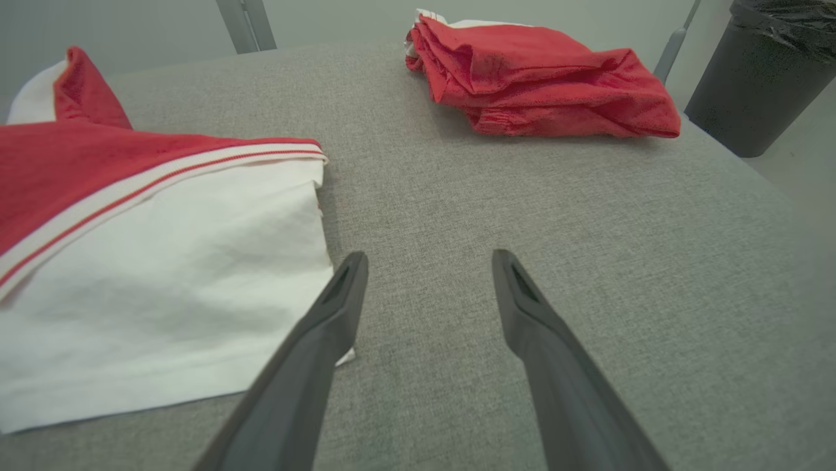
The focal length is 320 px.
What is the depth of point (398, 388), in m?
0.123
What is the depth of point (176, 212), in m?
0.134
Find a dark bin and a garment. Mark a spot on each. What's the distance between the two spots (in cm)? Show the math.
Dark bin: pixel (771, 70), depth ≈ 66.6 cm
Garment: pixel (526, 80), depth ≈ 18.6 cm
Offset across the image ≈ 77.9 cm
Depth offset = 66.6 - 18.6 = 48.0 cm
Distance = sqrt(offset across the image^2 + depth offset^2) = sqrt(77.9^2 + 48.0^2) = 91.5 cm
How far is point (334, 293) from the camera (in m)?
0.088
